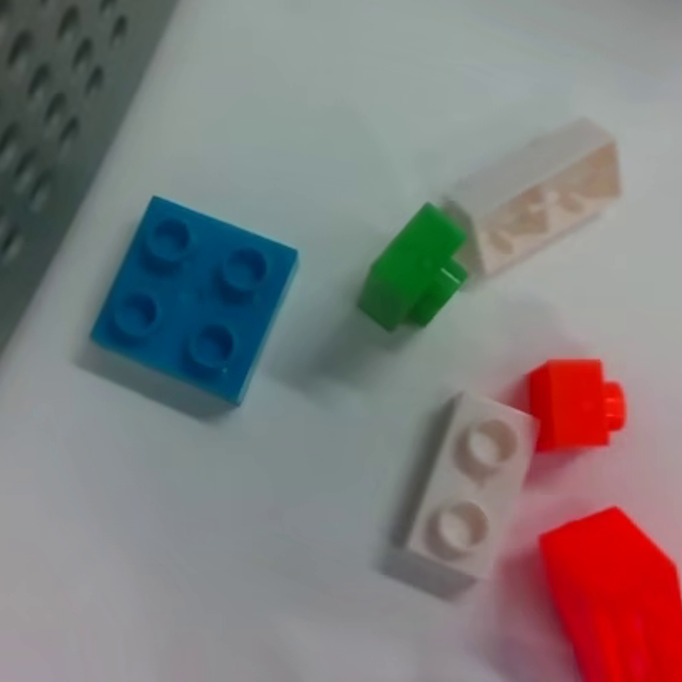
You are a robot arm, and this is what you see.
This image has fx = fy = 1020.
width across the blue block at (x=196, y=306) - 3.1 cm
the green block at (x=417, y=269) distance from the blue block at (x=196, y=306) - 4.4 cm
